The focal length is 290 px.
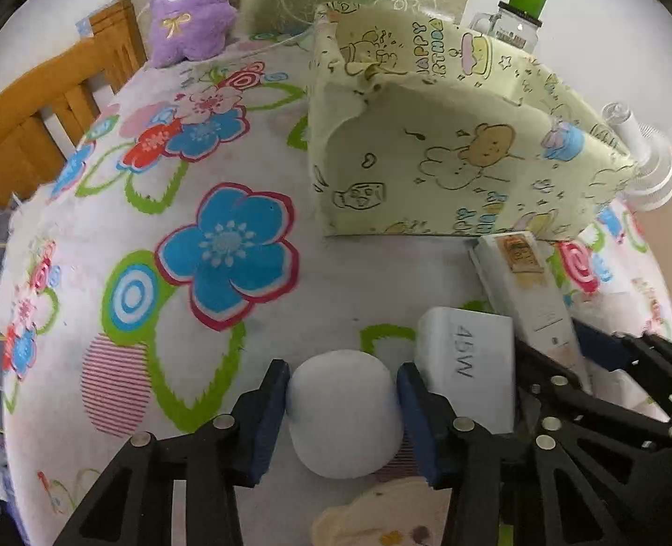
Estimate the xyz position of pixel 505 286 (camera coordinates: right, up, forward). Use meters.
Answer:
(0.089, -0.006, 0.133)

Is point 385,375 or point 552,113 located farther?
point 552,113

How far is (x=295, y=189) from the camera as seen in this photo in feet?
0.578

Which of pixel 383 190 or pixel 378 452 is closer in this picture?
pixel 378 452

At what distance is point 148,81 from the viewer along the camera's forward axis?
0.265 meters

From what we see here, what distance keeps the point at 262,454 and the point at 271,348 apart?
0.066m

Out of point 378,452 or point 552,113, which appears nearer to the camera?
point 378,452

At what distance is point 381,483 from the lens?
105 millimetres

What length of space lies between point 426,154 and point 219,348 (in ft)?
0.415

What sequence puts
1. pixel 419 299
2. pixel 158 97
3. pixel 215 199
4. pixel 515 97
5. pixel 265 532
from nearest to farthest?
pixel 265 532, pixel 419 299, pixel 215 199, pixel 515 97, pixel 158 97

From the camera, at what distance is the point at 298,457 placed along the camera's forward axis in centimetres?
11.0

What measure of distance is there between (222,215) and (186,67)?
30.2 cm

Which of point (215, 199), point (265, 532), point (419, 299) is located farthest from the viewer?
point (215, 199)

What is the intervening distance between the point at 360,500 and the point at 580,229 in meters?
0.220

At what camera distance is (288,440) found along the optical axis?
0.113 m

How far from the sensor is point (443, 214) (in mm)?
139

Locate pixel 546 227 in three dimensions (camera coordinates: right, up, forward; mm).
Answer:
(135, 32, 149)

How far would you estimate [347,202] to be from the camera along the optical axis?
0.129 meters

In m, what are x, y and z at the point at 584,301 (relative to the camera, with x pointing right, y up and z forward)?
(0.188, -0.018, 0.157)

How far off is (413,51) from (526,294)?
19.7cm

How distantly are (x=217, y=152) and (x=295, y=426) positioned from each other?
0.625ft

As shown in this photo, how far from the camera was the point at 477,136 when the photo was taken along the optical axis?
90mm

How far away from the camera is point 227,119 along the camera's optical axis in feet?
0.694
